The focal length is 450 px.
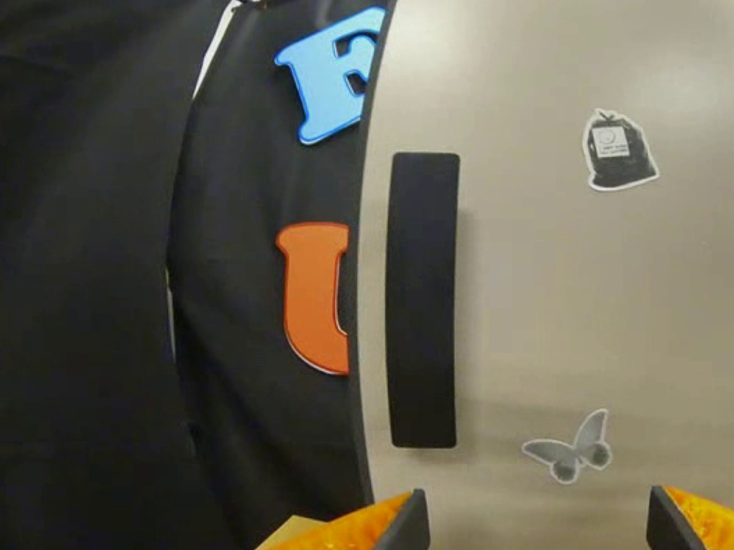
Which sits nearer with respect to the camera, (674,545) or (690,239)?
(674,545)

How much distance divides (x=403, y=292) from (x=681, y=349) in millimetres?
154

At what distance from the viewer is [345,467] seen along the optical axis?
2.428 feet

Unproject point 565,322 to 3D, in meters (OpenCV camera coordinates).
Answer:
(0.100, 0.028, 0.206)

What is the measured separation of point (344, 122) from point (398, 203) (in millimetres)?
656

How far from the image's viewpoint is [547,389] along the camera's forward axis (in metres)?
0.21

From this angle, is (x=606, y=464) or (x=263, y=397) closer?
(x=606, y=464)

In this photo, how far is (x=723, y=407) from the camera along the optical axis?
0.18m

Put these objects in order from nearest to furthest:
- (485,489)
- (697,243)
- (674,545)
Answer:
(674,545), (697,243), (485,489)

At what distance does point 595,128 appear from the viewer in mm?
202

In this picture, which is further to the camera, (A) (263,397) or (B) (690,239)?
(A) (263,397)

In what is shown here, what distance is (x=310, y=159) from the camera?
0.82 meters

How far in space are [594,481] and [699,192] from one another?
0.660ft

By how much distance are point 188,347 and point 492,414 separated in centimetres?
77.5

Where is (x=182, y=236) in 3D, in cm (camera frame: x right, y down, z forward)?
(-39.6, -9.0, 86.6)

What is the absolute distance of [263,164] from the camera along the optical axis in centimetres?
85.5

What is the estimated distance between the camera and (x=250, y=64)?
2.926 ft

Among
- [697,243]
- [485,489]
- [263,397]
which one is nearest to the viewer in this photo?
[697,243]

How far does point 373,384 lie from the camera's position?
0.774 feet

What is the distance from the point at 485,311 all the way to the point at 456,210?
61 millimetres

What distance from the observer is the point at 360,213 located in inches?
9.40

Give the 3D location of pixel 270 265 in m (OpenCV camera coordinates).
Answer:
(-0.185, -0.020, 0.822)

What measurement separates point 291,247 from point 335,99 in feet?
1.09
